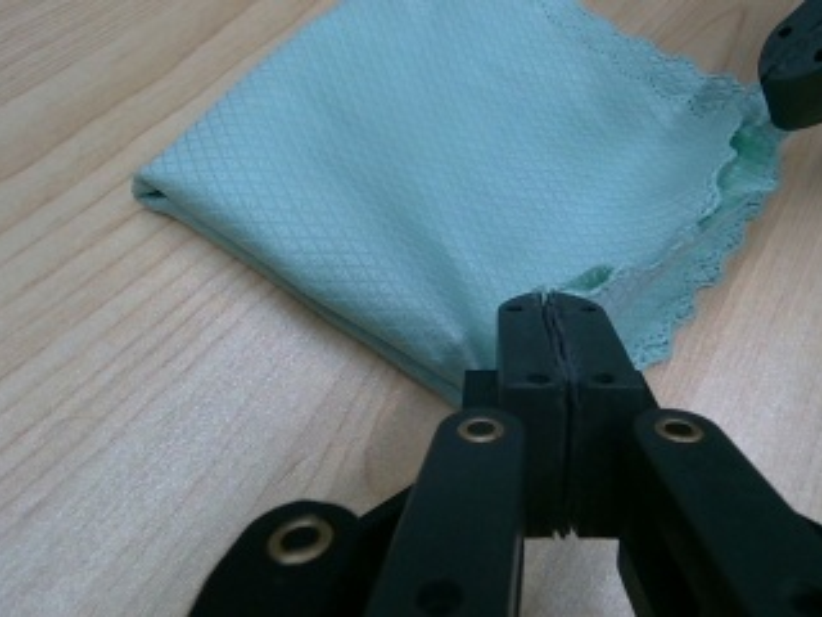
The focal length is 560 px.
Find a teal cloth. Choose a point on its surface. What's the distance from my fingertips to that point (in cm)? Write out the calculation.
Where the fingertips would meet: pixel (538, 346), depth ~ 11.4 cm
Teal cloth: pixel (466, 155), depth ~ 14.6 cm
Ahead = object depth - fingertip depth = 14.6 - 11.4 = 3.2 cm
Right of the fingertips ~ -1.6 cm
Down from the fingertips ~ -4.8 cm
Distance = sqrt(ahead**2 + right**2 + down**2) = sqrt(3.2**2 + (-1.6)**2 + (-4.8)**2) = 6.0 cm
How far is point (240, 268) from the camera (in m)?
0.12
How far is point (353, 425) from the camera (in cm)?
11.3
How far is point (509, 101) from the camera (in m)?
0.16
